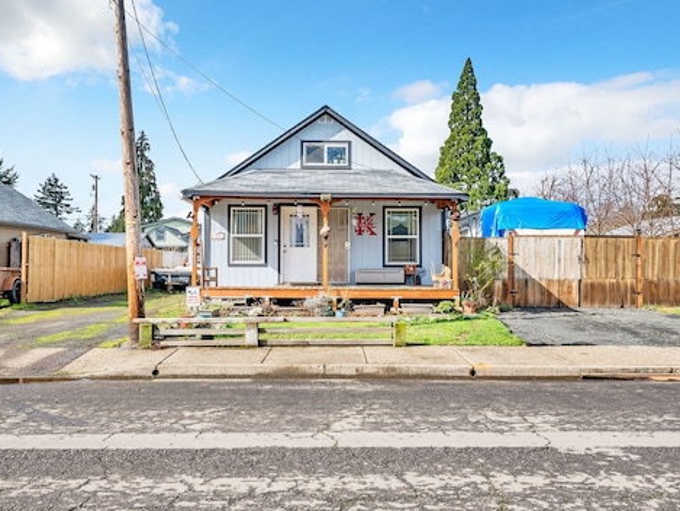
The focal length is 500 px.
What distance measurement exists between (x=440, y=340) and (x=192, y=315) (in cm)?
515

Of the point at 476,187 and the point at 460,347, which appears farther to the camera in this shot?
the point at 476,187

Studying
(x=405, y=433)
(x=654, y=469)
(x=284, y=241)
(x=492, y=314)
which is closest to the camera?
(x=654, y=469)

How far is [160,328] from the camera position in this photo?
9904 mm

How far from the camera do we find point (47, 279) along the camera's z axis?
18.2 meters

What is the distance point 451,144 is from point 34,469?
36469 millimetres

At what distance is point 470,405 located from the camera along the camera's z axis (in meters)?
6.12

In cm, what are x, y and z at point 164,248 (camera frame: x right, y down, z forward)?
(-1448, -56, 4143)

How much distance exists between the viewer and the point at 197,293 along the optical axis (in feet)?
35.3

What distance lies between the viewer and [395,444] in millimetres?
4719

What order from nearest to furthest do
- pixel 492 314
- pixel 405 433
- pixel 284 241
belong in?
pixel 405 433 < pixel 492 314 < pixel 284 241

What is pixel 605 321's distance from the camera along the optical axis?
12.5 meters

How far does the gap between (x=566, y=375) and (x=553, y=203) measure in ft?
45.7

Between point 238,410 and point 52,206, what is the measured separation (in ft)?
251

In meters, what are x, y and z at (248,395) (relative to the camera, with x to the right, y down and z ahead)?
(-1.19, 1.82, 6.61)

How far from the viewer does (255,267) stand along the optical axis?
15.8 m

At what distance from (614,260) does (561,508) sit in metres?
14.0

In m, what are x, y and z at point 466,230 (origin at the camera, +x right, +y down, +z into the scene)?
(6.36, -1.29, 25.57)

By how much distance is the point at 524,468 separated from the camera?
4.20 metres

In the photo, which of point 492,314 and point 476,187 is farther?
point 476,187

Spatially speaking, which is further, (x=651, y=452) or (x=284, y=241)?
(x=284, y=241)

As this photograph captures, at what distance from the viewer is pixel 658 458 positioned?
4462 millimetres

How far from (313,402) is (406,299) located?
27.7 ft
